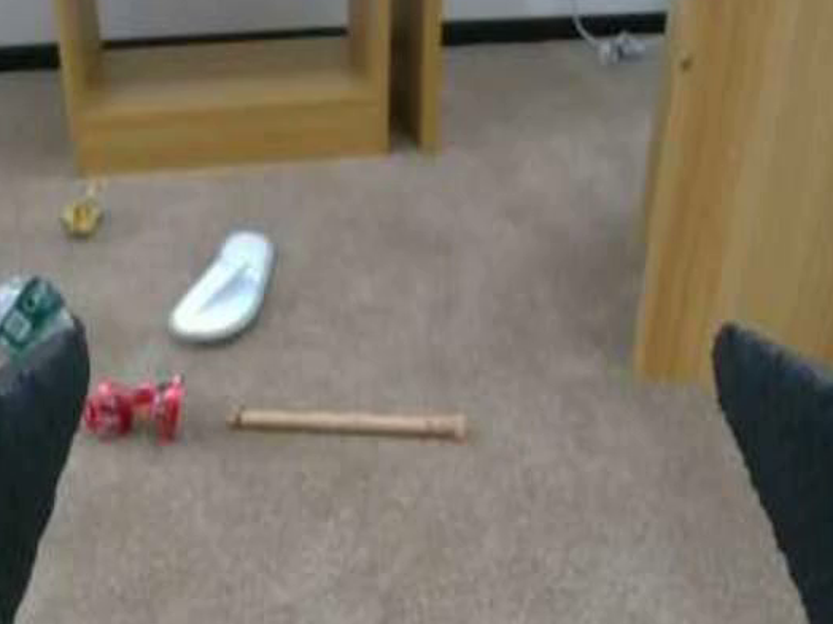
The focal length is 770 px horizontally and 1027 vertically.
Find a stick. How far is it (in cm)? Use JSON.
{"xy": [449, 426], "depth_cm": 83.9}
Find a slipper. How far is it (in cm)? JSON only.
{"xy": [221, 304], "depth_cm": 100.1}
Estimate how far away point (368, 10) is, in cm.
143.0
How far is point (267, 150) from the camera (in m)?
1.428
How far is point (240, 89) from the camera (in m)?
1.469
